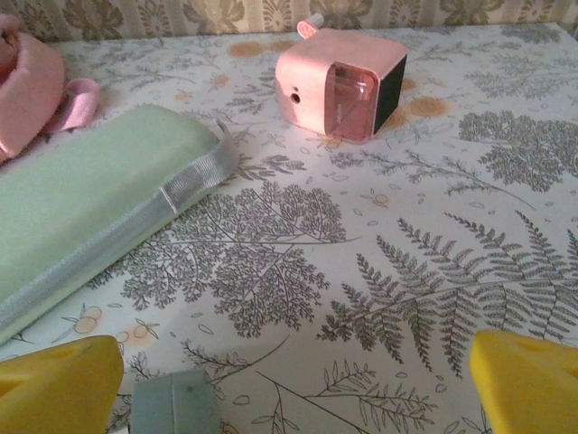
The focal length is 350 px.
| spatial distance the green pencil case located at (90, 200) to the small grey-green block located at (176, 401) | 11.0 cm. |
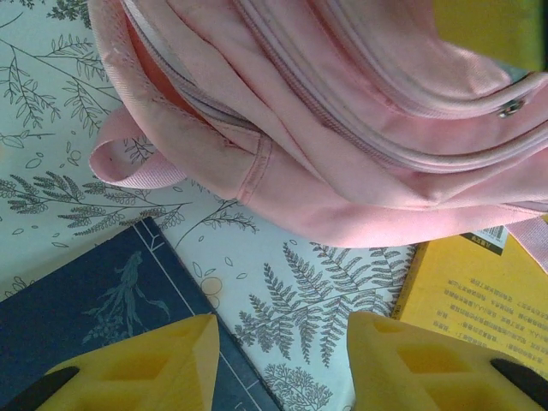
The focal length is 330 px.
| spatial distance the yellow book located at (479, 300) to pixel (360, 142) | 15.0 cm. |
